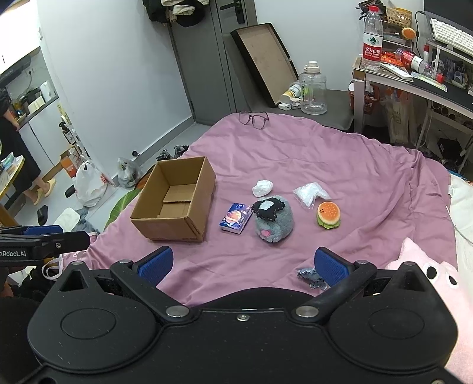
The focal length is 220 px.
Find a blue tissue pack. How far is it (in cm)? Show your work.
Position in the image: (239, 214)
Endpoints: (228, 231), (244, 204)
Size in pixels = sqrt((244 - 228)^2 + (231 - 204)^2) = 31 px
True size ≈ 7.4 cm
Distance = focal length * true size / size in pixels = 220 * 7.4 / 31 = 52.5 cm
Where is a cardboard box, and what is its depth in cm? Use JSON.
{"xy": [173, 204], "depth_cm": 58.9}
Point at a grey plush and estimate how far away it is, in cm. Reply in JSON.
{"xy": [281, 227], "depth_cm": 42.2}
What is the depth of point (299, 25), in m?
0.883
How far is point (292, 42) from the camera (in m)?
0.984
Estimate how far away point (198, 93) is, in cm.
166.3
